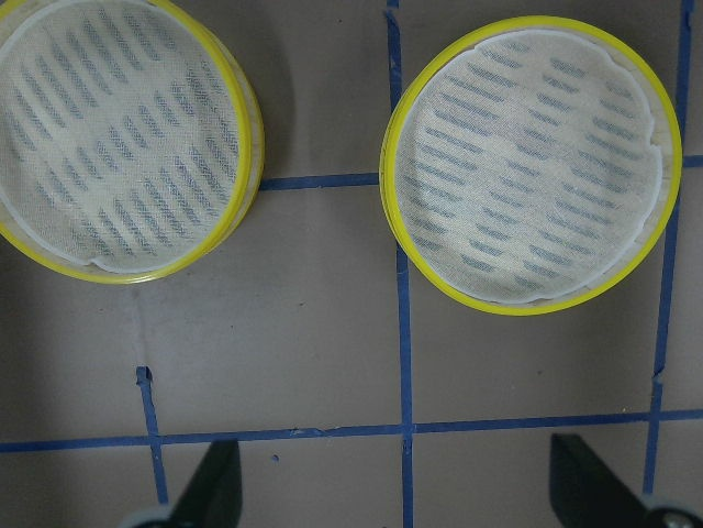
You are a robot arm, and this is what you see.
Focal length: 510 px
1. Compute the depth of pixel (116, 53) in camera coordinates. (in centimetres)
39.3 centimetres
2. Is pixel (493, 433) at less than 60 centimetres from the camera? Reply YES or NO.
YES
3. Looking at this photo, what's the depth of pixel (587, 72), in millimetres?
396 millimetres
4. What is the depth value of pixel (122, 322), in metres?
0.471 metres
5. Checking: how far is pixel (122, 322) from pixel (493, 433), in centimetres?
36.6 centimetres
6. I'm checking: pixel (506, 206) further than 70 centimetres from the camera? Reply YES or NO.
NO
